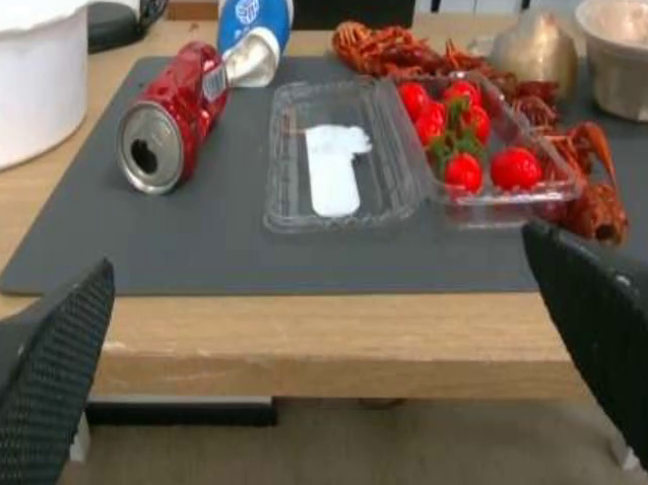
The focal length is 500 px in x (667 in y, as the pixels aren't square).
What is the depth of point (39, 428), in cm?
8.6
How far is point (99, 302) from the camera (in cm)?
11.3
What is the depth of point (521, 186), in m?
0.338
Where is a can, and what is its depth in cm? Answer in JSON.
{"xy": [164, 129], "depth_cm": 35.7}
